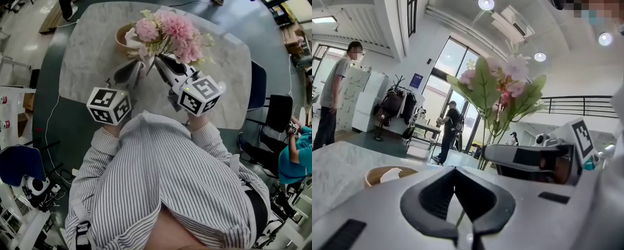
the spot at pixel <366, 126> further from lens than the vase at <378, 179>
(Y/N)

Y.

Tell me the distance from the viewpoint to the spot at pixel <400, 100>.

1.96 m.

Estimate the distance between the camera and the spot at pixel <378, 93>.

1.79 m.

